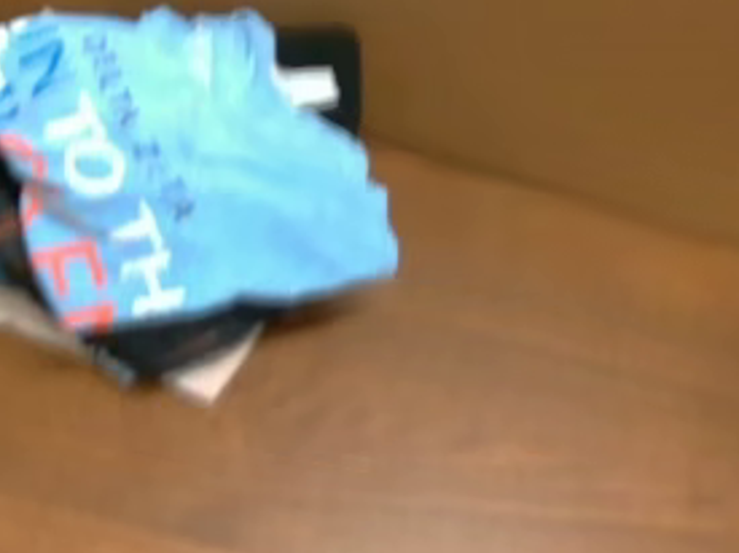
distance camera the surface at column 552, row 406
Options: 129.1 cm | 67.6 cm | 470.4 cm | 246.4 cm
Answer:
67.6 cm
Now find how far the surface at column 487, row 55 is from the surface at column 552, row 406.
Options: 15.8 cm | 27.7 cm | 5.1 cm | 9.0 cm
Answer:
27.7 cm
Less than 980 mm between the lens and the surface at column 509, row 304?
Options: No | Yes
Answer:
Yes
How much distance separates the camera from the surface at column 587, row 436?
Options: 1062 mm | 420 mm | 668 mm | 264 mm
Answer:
668 mm
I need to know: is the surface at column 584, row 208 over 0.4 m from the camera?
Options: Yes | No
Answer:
Yes
